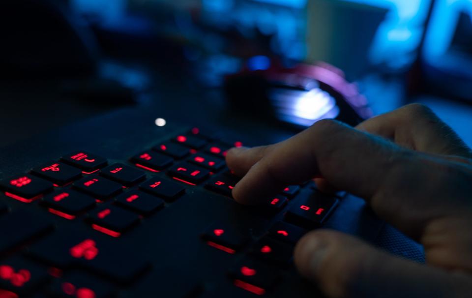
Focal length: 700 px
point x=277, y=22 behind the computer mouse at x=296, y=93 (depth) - 17 cm.
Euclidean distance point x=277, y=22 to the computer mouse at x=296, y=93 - 19 cm.
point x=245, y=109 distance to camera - 54 cm.
